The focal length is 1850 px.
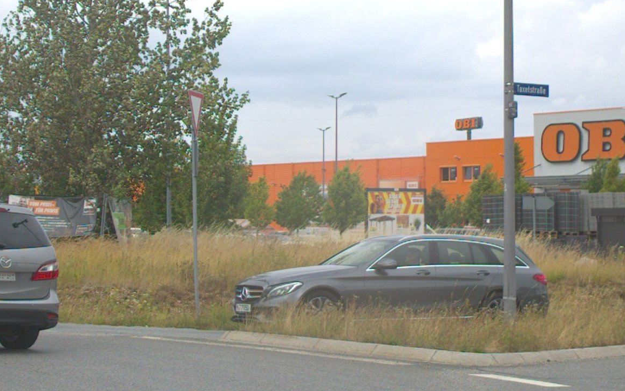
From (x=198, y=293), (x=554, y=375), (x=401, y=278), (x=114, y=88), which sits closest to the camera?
(x=554, y=375)

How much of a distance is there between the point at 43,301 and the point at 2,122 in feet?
96.2

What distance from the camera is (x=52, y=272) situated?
1874cm

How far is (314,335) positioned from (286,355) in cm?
179

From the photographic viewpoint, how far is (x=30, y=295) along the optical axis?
1860 centimetres

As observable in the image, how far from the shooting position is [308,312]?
2241 centimetres

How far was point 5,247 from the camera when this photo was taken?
18.4 meters

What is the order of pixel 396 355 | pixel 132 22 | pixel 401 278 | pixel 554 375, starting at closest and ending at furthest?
pixel 554 375 < pixel 396 355 < pixel 401 278 < pixel 132 22

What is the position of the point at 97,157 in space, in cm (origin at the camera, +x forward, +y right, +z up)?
(4490, -523, 92)

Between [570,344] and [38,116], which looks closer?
[570,344]

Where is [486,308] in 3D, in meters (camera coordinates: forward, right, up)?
(26.03, 2.45, -1.57)

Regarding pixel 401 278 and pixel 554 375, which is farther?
pixel 401 278

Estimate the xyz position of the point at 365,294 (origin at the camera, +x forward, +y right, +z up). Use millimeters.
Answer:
(25291, 727, -1339)

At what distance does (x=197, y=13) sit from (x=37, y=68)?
4342mm

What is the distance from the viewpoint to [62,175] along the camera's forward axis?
4515 cm

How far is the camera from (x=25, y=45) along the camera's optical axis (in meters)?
44.9

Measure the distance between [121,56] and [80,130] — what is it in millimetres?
3906

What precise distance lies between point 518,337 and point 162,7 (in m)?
27.9

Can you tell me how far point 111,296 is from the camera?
3164 centimetres

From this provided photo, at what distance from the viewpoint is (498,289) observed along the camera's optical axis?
1031 inches

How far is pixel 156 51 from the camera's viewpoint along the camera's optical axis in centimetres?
4604

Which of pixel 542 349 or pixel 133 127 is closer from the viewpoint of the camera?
pixel 542 349

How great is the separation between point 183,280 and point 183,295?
0.66 m
